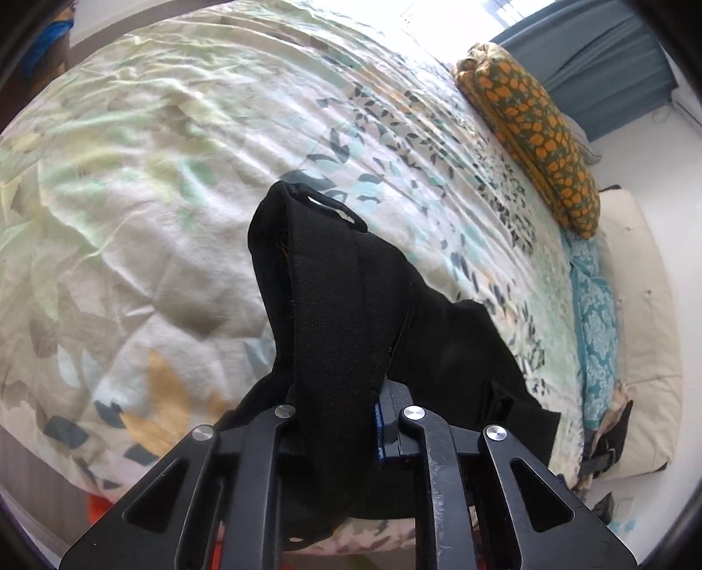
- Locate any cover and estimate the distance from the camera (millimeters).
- (131,197), 154 mm
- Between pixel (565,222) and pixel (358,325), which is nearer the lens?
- Pixel (358,325)
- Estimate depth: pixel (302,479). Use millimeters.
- 74 mm
